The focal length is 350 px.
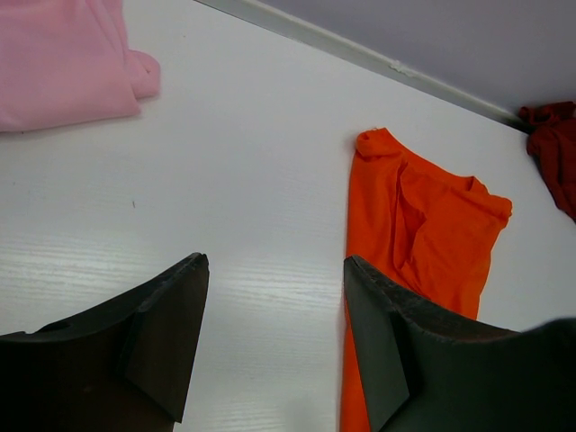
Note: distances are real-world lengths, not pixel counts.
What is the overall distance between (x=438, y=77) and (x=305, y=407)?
0.500 metres

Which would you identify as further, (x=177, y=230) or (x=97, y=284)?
(x=177, y=230)

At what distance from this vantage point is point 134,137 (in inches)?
13.27

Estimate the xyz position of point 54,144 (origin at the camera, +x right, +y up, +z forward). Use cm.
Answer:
(-20.8, 6.8, 30.7)

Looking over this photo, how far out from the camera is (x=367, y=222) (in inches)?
16.38

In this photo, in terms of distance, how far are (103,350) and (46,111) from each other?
0.300 m

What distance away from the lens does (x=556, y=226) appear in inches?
23.39

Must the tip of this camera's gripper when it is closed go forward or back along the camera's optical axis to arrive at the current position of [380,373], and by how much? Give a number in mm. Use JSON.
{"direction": "back", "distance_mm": 56}

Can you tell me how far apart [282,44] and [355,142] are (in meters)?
0.150

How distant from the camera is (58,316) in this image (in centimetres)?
28.5

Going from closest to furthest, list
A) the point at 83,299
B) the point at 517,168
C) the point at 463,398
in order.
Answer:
1. the point at 463,398
2. the point at 83,299
3. the point at 517,168

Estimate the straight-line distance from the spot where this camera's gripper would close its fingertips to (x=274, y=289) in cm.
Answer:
22.4

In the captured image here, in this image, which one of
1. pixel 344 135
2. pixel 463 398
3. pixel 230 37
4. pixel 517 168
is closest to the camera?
pixel 463 398

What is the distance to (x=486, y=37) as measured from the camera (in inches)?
17.77

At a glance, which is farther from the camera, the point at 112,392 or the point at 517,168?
the point at 517,168

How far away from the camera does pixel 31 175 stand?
11.65 inches

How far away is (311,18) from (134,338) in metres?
0.471

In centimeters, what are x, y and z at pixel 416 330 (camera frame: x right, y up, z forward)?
(2.5, -2.1, 6.8)

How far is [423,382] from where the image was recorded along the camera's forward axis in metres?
0.064

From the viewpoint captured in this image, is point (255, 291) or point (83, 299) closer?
point (83, 299)

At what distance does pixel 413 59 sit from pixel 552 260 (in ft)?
1.297

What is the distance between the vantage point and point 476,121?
0.557 m

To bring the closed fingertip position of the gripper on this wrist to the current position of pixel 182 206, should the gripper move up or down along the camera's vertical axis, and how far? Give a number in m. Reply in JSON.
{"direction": "up", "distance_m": 0.030}

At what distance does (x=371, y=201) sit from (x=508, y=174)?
0.301 meters

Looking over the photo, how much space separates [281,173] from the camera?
39.6 cm

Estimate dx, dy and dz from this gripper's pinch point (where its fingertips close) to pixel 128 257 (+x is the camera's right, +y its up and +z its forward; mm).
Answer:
(-140, -17, 166)

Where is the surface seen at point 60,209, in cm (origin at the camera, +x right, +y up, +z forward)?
(-19.8, 1.0, 30.0)
